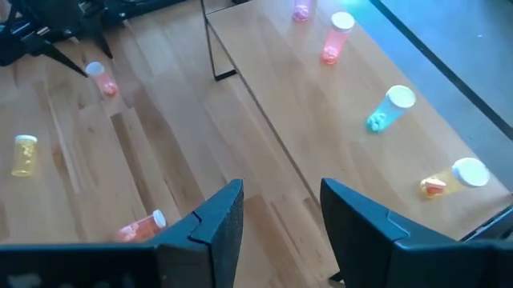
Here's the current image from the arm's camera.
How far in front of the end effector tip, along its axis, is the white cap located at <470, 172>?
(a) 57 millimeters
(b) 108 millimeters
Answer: b
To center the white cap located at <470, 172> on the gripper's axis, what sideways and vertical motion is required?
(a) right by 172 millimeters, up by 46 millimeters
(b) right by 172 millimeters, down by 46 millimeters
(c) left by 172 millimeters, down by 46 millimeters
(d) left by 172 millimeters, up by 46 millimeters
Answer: b
